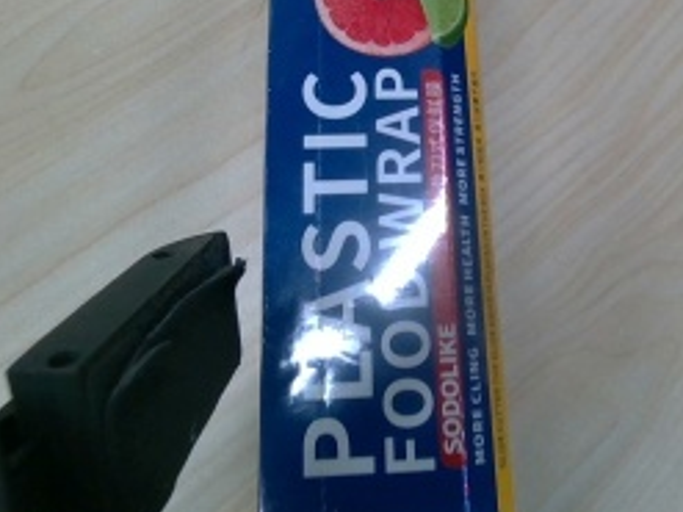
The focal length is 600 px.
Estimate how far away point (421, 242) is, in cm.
12.6
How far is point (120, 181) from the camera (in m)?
0.170
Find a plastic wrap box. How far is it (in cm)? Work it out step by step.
Position in the image: (382, 250)
Endpoints: (264, 221), (488, 221)
Size in the image = 488 - 264 = 224 px
True size ≈ 4.7 cm
Depth = focal length * true size / size in the image = 600 * 4.7 / 224 = 12.6 cm
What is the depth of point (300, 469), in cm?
11.2
